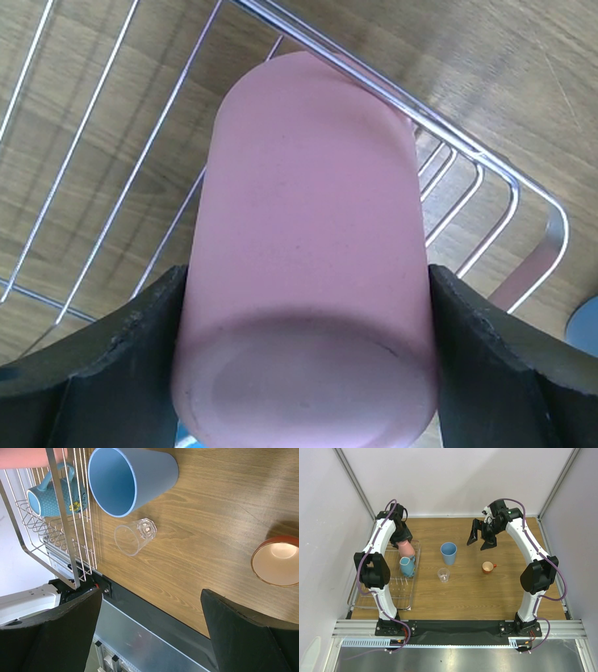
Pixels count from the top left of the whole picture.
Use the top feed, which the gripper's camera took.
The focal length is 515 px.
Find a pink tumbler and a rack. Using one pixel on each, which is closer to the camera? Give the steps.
Pink tumbler: pixel (307, 253), depth ≈ 11.0 cm
Rack: pixel (52, 160), depth ≈ 27.8 cm
Comparison: 11.0 < 27.8
Answer: pink tumbler
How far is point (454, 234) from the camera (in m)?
0.309
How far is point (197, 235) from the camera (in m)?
0.132
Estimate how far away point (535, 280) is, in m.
0.184
